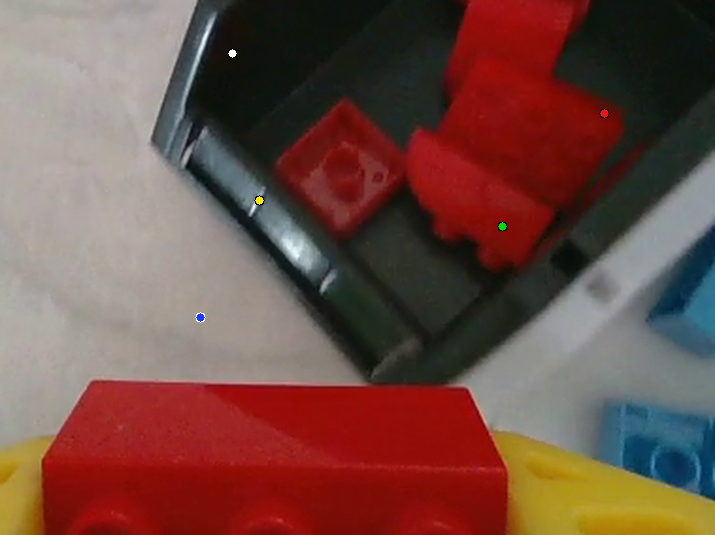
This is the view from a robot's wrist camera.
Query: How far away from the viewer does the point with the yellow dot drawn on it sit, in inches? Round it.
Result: Looks like 9 inches.
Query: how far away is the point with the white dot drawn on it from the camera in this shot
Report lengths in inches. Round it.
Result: It's about 8 inches away.
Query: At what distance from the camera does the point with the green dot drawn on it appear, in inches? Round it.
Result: Around 9 inches.
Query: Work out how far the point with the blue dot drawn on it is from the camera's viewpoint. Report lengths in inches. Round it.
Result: That's 10 inches.
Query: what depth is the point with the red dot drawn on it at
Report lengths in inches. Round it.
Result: I'd say 9 inches.
